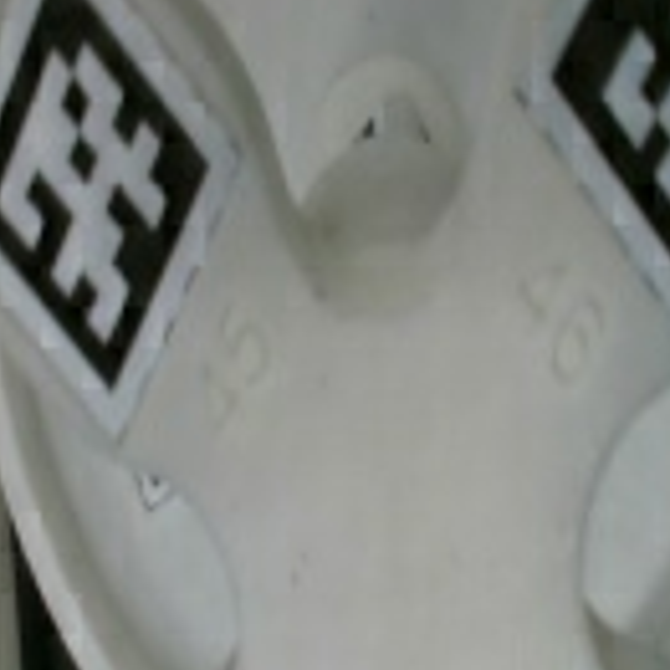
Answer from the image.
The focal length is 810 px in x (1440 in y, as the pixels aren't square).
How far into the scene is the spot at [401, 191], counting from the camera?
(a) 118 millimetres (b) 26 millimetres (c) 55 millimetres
a
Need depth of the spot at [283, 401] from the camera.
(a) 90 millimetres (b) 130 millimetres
a
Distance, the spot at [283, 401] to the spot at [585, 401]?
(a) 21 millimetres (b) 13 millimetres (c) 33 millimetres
c
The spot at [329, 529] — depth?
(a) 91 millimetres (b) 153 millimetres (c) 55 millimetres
a
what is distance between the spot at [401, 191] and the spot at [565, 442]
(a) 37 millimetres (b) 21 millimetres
a
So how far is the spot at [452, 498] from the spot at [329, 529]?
14 millimetres
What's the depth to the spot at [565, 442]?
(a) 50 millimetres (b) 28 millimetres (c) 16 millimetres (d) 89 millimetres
d
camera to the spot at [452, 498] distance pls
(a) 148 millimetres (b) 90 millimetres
b
